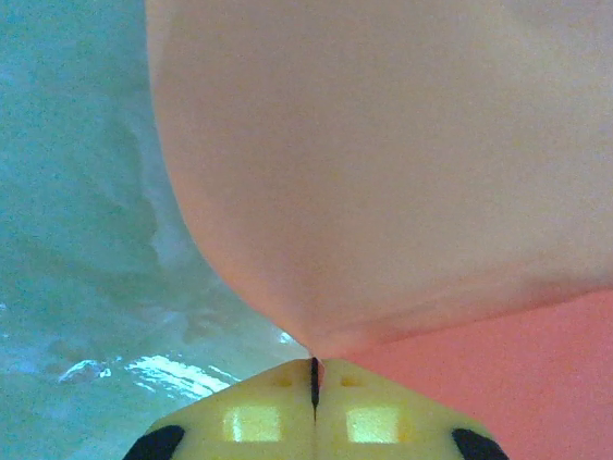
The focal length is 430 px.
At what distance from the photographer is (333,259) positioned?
0.112 metres

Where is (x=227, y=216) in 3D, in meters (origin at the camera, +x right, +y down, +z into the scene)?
(-0.018, -0.003, 0.098)

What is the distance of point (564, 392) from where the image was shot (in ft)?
0.504

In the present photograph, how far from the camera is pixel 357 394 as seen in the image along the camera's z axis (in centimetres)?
7.5

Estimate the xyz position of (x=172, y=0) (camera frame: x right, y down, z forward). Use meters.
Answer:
(-0.026, -0.044, 0.082)

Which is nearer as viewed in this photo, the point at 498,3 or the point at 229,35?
the point at 229,35

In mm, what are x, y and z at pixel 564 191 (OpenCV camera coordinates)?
(85, -13, 139)

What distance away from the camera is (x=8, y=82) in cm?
7.6

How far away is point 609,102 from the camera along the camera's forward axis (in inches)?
5.31

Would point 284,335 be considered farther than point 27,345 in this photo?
Yes

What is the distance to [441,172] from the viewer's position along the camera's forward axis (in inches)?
4.57

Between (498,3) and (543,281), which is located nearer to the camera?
(498,3)

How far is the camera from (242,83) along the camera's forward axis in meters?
0.091

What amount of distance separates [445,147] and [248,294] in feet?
0.213

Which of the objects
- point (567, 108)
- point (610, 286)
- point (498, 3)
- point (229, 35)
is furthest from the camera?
point (610, 286)

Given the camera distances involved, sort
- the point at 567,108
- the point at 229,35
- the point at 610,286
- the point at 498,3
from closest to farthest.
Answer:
the point at 229,35
the point at 498,3
the point at 567,108
the point at 610,286

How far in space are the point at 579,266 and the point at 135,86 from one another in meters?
0.153

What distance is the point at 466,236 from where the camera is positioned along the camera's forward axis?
12.7cm

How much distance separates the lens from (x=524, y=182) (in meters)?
0.130

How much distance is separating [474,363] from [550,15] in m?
0.107

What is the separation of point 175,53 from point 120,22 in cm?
1.1

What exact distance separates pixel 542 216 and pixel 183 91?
117mm

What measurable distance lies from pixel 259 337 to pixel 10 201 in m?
0.063
